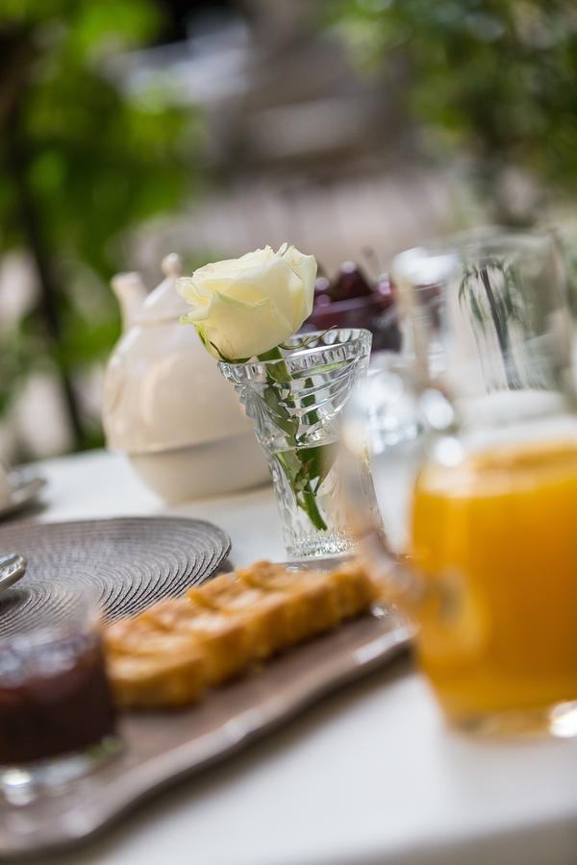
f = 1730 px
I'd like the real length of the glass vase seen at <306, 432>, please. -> 0.111 m
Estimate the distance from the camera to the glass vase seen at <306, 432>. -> 0.883 m
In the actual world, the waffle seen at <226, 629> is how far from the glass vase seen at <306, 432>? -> 0.194 m
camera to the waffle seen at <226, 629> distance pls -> 0.709 m
